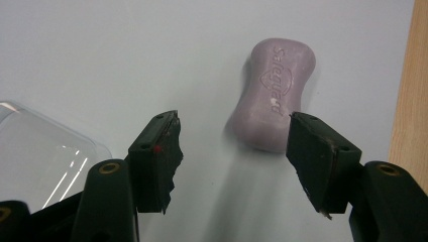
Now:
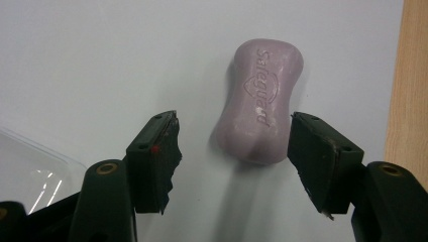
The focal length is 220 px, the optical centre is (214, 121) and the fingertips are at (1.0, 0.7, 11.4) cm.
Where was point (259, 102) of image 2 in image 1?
[273, 93]
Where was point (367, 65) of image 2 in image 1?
[376, 67]
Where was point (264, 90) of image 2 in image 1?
[279, 83]
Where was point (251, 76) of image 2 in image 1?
[267, 70]
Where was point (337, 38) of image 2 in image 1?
[348, 42]
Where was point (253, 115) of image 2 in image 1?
[268, 105]
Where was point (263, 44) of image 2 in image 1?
[279, 43]
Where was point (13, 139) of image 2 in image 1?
[43, 120]
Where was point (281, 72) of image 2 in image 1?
[295, 68]
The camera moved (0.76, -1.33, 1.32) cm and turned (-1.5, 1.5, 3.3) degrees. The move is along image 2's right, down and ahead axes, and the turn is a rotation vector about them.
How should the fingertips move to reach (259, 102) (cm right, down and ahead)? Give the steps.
In image 1: (273, 93)
Lens distortion: small
Without the rotation = (273, 93) rotated by (1.5, -1.5, -3.3) degrees = (265, 84)
Parallax in y = 84 - 102 = -18 px
Pixels from centre = 84 - 121 = -37 px
Depth = (focal length · move down - pixels from centre · move ahead) / parallax = (220 · (-1.33) - (-37) · 1.32) / (-18) = (-292.6 - (-48.84)) / (-18) = -243.76 / (-18) = 13.5 cm
Right of the camera = (x - centre x) · depth / focal length = (259 - 214) · 13.5 / 220 = 2.8 cm
Down from the camera = (y - centre y) · depth / focal length = (102 - 121) · 13.5 / 220 = -1.2 cm
From the fingertips = (right, down, depth) - fingertips = (2.8, -1.2, 13.5) - (1.0, 0.7, 11.4) = (1.8, -1.9, 2.1) cm
Between the fingers? no
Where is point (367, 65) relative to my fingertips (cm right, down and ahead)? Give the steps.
In image 1: (376, 67)
Lens distortion: small
Without the rotation = (376, 67) rotated by (1.5, -1.5, -3.3) degrees = (365, 53)
Parallax in y = 53 - 65 = -12 px
Pixels from centre = 53 - 121 = -68 px
Depth = (focal length · move down - pixels from centre · move ahead) / parallax = (220 · (-1.33) - (-68) · 1.32) / (-12) = (-292.6 - (-89.76)) / (-12) = -202.84 / (-12) = 16.9 cm
Right of the camera ≈ 12.0 cm
Down from the camera ≈ -4.4 cm
From the fingertips = (right, down, depth) - fingertips = (12.0, -4.4, 16.9) - (1.0, 0.7, 11.4) = (11.0, -5.1, 5.5) cm
Between the fingers? no
